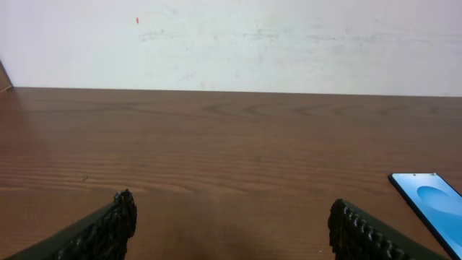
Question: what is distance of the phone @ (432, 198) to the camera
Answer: 304 mm

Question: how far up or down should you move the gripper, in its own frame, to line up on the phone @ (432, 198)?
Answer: down by 142 mm

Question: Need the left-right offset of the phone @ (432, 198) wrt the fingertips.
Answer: right by 262 mm

